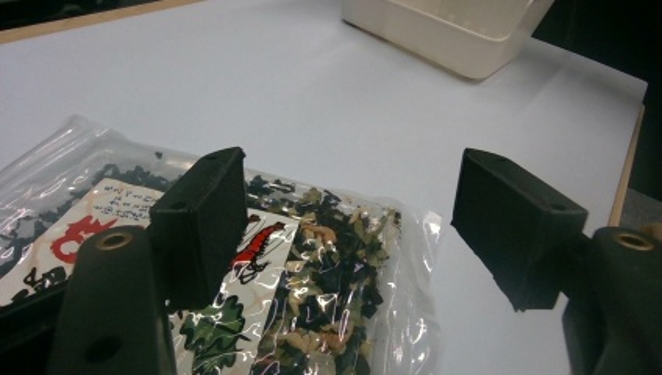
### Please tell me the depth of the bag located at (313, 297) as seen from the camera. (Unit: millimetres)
161mm

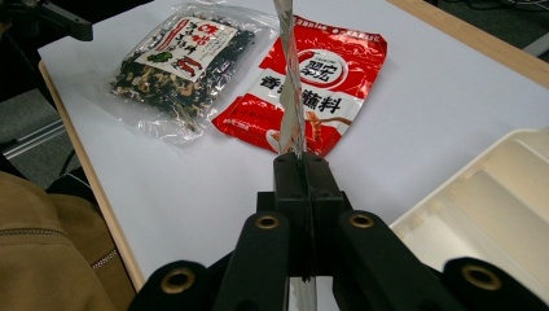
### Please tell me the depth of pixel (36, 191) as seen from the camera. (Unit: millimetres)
303mm

